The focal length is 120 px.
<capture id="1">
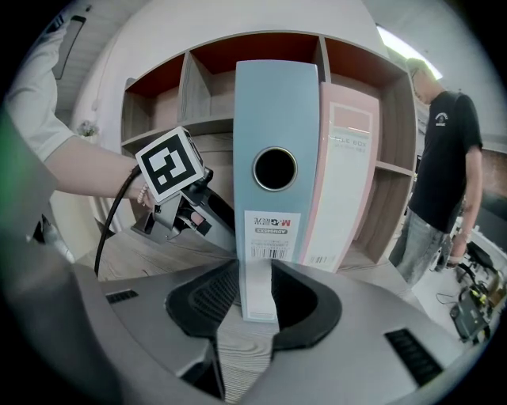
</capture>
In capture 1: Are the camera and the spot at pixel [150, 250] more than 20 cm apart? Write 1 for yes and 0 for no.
1
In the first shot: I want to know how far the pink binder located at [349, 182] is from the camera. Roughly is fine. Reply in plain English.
The depth at the pink binder located at [349, 182] is 9 cm.
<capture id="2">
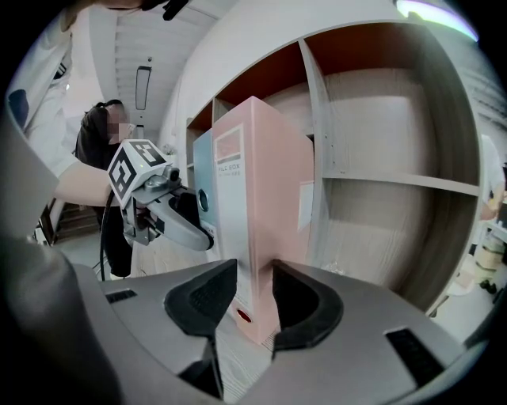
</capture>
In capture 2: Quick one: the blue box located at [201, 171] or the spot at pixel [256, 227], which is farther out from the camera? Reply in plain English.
Of the spot at pixel [256, 227] and the blue box located at [201, 171], the camera is farther from the blue box located at [201, 171].
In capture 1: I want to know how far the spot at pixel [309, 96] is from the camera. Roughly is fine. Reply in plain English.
The distance from the camera to the spot at pixel [309, 96] is 7 cm.
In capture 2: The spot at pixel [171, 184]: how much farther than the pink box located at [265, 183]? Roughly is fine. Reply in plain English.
The additional distance from the camera to the spot at pixel [171, 184], beyond the pink box located at [265, 183], is 7 cm.
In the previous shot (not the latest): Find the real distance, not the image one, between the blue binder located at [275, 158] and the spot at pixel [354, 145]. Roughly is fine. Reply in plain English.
The direct distance between the blue binder located at [275, 158] and the spot at pixel [354, 145] works out to 7 cm.
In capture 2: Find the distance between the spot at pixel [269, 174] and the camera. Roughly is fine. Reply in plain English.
The range from the camera to the spot at pixel [269, 174] is 10 cm.
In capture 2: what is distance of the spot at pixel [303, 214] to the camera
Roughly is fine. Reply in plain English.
The camera is separated from the spot at pixel [303, 214] by 15 cm.
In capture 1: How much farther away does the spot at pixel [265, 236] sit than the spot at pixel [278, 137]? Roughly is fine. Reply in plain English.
The spot at pixel [265, 236] is more remote from the camera than the spot at pixel [278, 137] by 2 cm.
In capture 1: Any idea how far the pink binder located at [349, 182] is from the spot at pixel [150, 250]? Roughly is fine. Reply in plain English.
The distance separating the pink binder located at [349, 182] and the spot at pixel [150, 250] is roughly 49 cm.
